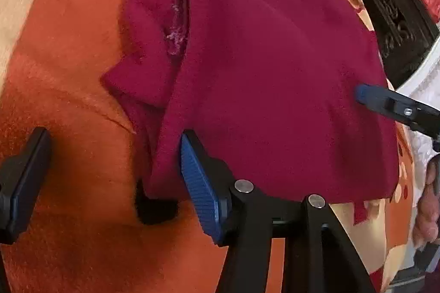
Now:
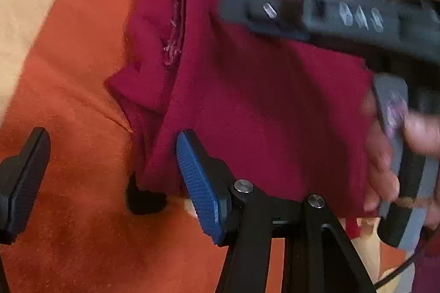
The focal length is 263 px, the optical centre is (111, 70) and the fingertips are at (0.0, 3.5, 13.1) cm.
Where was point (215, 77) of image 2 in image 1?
[220, 67]
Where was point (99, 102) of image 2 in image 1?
[96, 102]
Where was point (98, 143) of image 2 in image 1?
[99, 149]
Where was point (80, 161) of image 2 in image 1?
[80, 172]
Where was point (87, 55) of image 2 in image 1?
[79, 50]
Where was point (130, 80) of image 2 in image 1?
[129, 75]
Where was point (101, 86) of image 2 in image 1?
[98, 83]
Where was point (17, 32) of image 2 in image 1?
out of view
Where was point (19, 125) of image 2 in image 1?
[8, 137]
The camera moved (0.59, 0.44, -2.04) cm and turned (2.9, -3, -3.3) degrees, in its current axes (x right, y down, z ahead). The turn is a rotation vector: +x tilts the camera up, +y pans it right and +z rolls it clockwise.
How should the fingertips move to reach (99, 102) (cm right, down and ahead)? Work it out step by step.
Match in image 1: (96, 102)
Lens distortion: small
Without the rotation = (96, 102) rotated by (-2.9, 3, 3.3) degrees = (108, 115)
Shift in y = 115 - 102 = 13 px
Pixels from centre = 115 - 70 = 45 px
Depth = (focal length * move down - pixels from centre * move ahead) / shift = (263 * 0.44 - 45 * (-2.04)) / 13 = (115.72 - (-91.8)) / 13 = 207.52 / 13 = 16.0 cm
Right of the camera = (x - centre x) * depth / focal length = (99 - 111) * 16.0 / 263 = -0.7 cm
Down from the camera = (y - centre y) * depth / focal length = (102 - 70) * 16.0 / 263 = 1.9 cm
Offset = (right, down, depth) - fingertips = (-0.7, 1.9, 16.0) - (0.0, 3.5, 13.1) = (-0.7, -1.6, 2.9) cm
Between the fingers? no
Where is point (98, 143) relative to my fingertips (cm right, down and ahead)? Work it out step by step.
Match in image 1: (99, 149)
Lens distortion: small
Without the rotation = (99, 149) rotated by (-2.9, 3, 3.3) degrees = (108, 163)
Shift in y = 163 - 143 = 20 px
Pixels from centre = 163 - 70 = 93 px
Depth = (focal length * move down - pixels from centre * move ahead) / shift = (263 * 0.44 - 93 * (-2.04)) / 20 = (115.72 - (-189.72)) / 20 = 305.44 / 20 = 15.3 cm
Right of the camera ≈ -0.7 cm
Down from the camera ≈ 4.4 cm
Offset = (right, down, depth) - fingertips = (-0.7, 4.4, 15.3) - (0.0, 3.5, 13.1) = (-0.7, 0.9, 2.2) cm
Between the fingers? no
